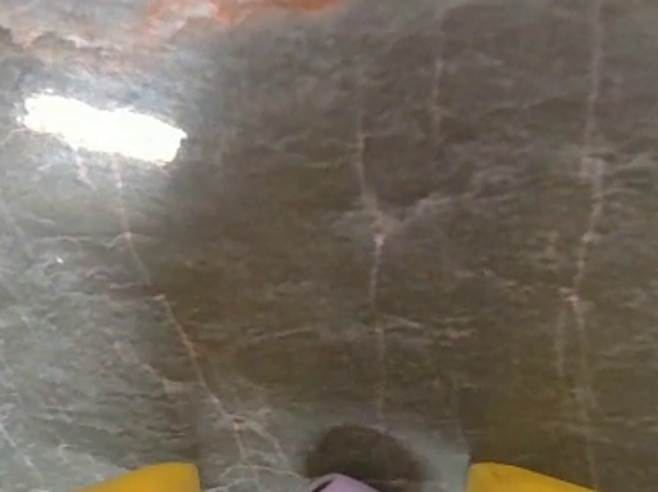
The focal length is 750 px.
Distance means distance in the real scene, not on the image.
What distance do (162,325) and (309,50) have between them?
0.038m

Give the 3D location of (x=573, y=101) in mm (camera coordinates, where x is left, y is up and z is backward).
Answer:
(-22, 13, -66)

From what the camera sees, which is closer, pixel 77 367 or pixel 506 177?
pixel 506 177

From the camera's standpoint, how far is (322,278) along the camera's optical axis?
0.080 m

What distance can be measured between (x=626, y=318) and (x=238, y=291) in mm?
41

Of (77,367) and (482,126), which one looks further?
(77,367)

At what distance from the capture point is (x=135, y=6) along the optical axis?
2.69 inches

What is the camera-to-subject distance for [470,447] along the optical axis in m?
0.088

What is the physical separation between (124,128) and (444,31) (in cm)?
3.3

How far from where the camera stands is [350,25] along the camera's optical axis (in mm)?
66

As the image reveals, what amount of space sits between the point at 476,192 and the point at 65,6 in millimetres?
43

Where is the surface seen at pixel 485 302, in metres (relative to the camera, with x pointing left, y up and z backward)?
(-0.016, -0.006, -0.078)

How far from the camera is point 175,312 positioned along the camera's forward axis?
8.6cm

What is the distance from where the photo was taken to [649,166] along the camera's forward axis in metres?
0.067

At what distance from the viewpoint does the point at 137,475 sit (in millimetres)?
86

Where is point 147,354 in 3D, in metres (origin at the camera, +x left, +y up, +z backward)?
(0.022, -0.013, -0.090)

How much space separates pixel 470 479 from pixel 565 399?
17 millimetres

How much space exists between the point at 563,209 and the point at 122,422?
6.1 cm

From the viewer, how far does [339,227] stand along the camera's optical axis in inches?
3.00

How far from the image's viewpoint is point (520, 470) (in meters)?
0.086
